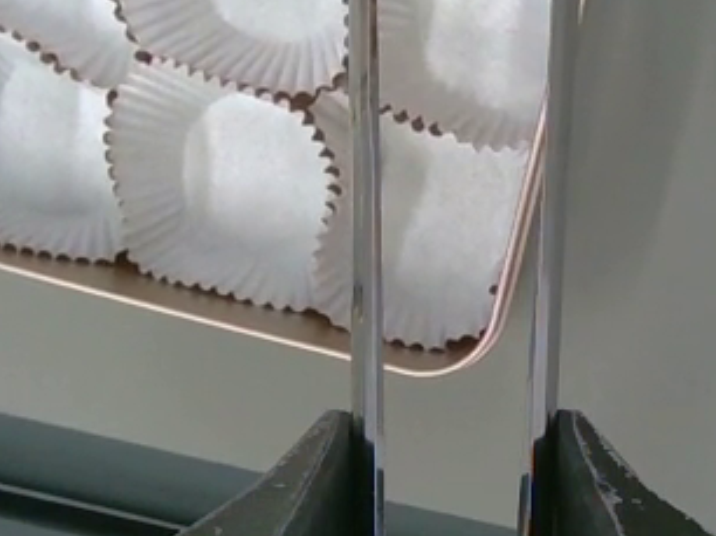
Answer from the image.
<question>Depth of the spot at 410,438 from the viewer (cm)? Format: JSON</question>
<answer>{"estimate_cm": 30.9}</answer>
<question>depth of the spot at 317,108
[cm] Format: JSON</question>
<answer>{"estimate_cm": 26.3}</answer>
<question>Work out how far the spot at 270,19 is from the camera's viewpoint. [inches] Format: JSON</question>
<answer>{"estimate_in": 10.3}</answer>
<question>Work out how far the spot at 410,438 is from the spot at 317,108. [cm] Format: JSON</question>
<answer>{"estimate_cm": 11.6}</answer>
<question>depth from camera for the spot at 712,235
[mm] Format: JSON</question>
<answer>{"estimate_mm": 270}</answer>
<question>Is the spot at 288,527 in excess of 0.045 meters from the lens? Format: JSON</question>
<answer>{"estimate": true}</answer>
